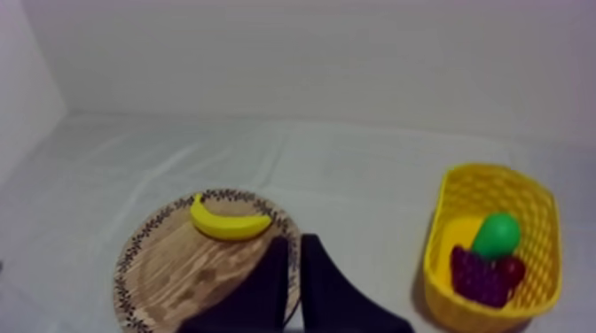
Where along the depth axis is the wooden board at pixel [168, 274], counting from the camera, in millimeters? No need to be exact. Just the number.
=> 469
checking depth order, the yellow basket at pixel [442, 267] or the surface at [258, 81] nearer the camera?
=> yellow basket at pixel [442, 267]
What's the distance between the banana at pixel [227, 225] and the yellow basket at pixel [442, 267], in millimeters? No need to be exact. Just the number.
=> 309
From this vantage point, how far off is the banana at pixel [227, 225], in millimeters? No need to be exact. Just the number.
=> 488
